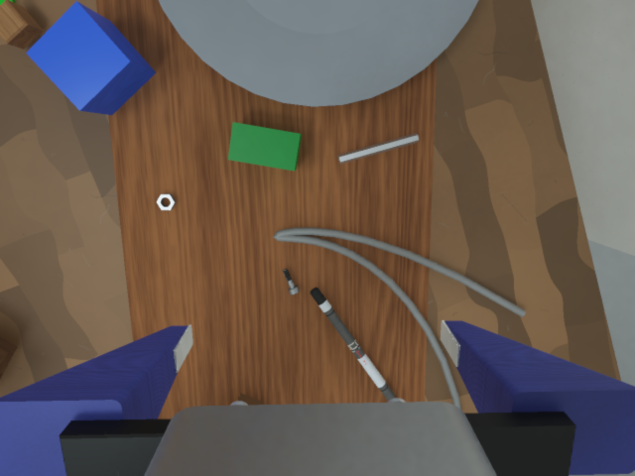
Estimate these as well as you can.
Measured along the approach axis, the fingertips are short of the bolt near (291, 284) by 226 millimetres.
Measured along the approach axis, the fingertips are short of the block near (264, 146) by 205 millimetres.
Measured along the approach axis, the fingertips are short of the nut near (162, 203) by 234 millimetres.
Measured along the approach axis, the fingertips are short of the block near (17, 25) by 223 millimetres.
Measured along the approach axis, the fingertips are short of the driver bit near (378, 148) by 230 millimetres.
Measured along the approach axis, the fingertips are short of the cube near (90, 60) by 191 millimetres.
